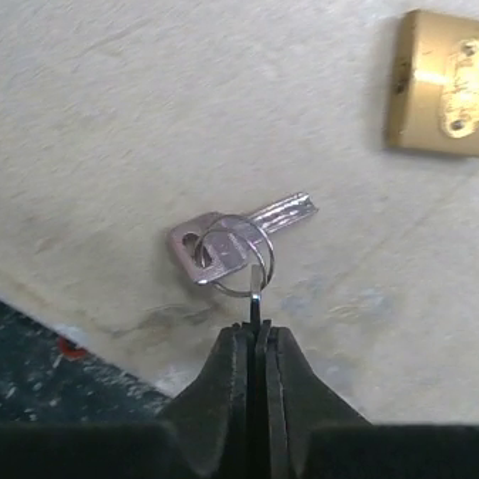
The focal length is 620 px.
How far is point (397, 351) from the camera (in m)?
0.188
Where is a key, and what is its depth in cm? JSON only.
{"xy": [223, 250], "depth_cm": 16.0}
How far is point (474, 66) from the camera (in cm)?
16.6
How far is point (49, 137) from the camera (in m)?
0.149
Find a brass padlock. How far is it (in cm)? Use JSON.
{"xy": [454, 56], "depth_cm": 16.4}
